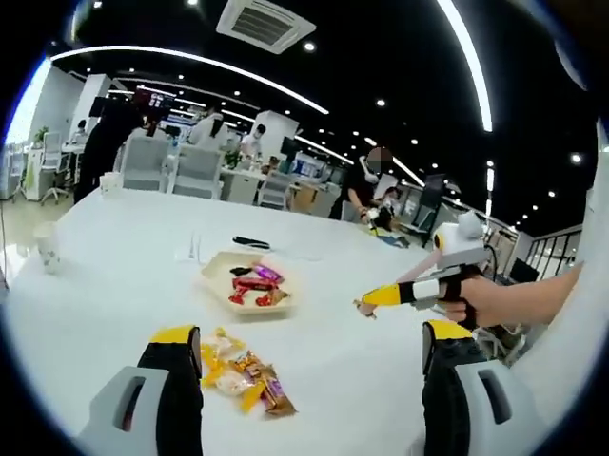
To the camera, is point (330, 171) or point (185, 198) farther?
point (330, 171)

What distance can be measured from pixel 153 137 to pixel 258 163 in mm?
2640

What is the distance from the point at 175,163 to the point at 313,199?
3576 millimetres

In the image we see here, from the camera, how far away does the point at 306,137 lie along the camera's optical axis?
5.00 meters

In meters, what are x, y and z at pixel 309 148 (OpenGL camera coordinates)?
(0.035, 2.231, -5.032)

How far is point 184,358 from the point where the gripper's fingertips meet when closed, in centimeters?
8.0

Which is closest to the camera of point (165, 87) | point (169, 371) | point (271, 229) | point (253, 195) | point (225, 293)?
point (169, 371)

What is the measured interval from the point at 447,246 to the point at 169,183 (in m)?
1.91

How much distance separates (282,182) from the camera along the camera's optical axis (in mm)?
3097

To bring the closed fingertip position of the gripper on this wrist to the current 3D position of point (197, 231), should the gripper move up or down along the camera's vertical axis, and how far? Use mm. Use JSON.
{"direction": "up", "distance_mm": 55}

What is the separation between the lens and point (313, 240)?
0.86 m

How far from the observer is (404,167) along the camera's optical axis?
489.9 centimetres

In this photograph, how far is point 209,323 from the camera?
0.903ft

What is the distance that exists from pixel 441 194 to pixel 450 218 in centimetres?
424.9

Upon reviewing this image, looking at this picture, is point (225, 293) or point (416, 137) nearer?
point (225, 293)

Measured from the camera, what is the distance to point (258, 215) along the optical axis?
0.97 meters

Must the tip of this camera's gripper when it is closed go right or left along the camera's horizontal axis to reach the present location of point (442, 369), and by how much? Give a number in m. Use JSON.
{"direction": "right", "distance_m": 0.059}

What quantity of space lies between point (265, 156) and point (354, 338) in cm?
504.8

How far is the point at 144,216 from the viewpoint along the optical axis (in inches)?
19.85

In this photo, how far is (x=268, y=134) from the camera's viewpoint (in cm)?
477.7

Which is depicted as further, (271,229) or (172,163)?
(172,163)

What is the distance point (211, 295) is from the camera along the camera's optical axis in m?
0.34

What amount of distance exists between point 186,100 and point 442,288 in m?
6.80

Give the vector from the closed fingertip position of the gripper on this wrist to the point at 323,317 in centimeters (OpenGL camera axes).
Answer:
(3.3, -12.6, -26.9)

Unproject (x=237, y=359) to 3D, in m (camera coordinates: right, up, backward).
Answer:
(-0.098, -0.175, -0.227)

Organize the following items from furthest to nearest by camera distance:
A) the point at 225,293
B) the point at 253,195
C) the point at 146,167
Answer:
the point at 253,195 > the point at 146,167 > the point at 225,293

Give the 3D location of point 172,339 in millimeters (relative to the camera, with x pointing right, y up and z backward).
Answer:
(-68, -54, -74)
